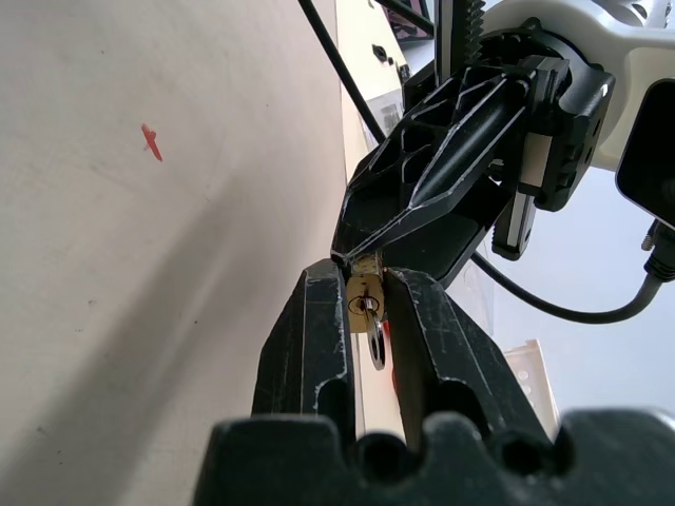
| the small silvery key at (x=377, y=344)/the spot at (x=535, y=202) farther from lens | the spot at (x=535, y=202) |
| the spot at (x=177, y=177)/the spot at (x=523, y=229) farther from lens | the spot at (x=177, y=177) |
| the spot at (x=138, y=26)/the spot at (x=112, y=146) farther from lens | the spot at (x=138, y=26) |
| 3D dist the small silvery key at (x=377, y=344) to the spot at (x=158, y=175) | 12.4 centimeters |
